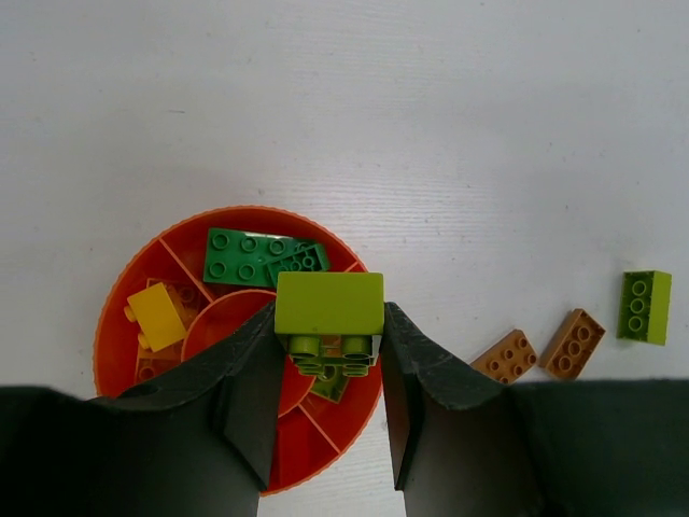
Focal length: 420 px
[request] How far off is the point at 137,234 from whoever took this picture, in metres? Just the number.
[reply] 0.291
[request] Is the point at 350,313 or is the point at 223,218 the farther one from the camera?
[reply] point at 223,218
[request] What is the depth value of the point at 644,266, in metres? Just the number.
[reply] 0.395
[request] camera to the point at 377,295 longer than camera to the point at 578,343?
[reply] Nope.
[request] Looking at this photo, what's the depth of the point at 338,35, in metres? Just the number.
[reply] 0.335
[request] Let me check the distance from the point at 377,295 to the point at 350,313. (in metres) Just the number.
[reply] 0.010
